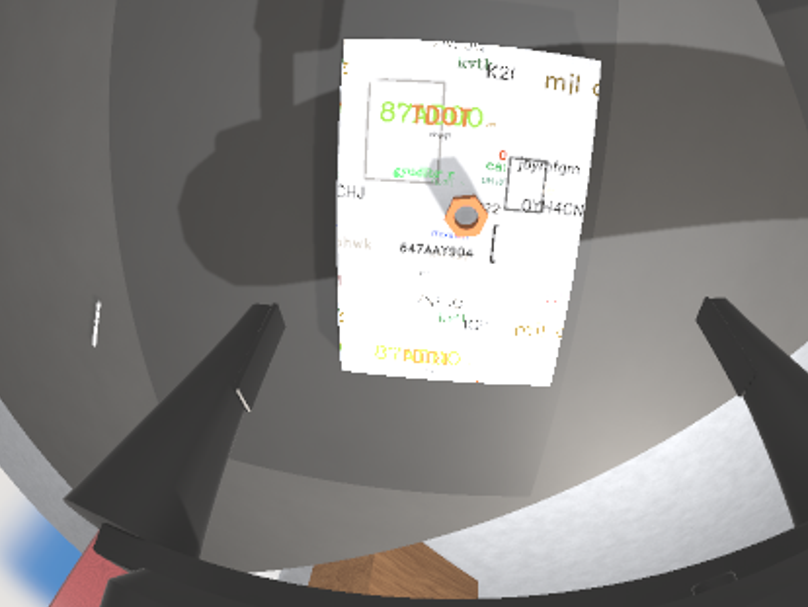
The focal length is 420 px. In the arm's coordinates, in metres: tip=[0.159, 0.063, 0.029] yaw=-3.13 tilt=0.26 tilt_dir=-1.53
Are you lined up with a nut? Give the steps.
Nut: pixel (465, 227)
Spot straight below the gripper: (479, 211)
Offset right in the image ≈ -0.007 m
Offset up in the image ≈ -0.009 m
Image right, in the arm's axes = (cos(yaw), sin(yaw)) = (cos(-3.13), sin(-3.13)) = (-1.000, -0.012)
Image up, in the arm's axes = (-sin(yaw), cos(yaw)) = (0.012, -1.000)
Move = offset right × image right + offset up × image up = -0.007 × (-1.000, -0.012) + (-0.009) × (0.012, -1.000) = (0.007, 0.009) m
Goal = tip + move = (0.159, 0.063) + (0.007, 0.009) = (0.166, 0.072) m
Distance to move = √(0.007² + 0.009²) = 0.011 m
Lined up (within 0.02 m)? 0.011 < 0.02, so yes
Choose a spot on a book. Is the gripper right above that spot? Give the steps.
Book: pixel (408, 182)
Spot straight below the gripper: (479, 211)
Offset right in the image ≈ -0.036 m
Offset up in the image ≈ 0.013 m
Image right, in the arm's axes = (cos(yaw), sin(yaw)) = (cos(-3.13), sin(-3.13)) = (-1.000, -0.012)
Image up, in the arm's axes = (-sin(yaw), cos(yaw)) = (0.012, -1.000)
Move = offset right × image right + offset up × image up = -0.036 × (-1.000, -0.012) + 0.013 × (0.012, -1.000) = (0.036, -0.013) m
Goal = tip + move = (0.159, 0.063) + (0.036, -0.013) = (0.195, 0.050) m
Distance to move = √(0.036² + (-0.013)²) = 0.038 m
Lined up (within 0.02 m)? 0.038 ≥ 0.02, so no
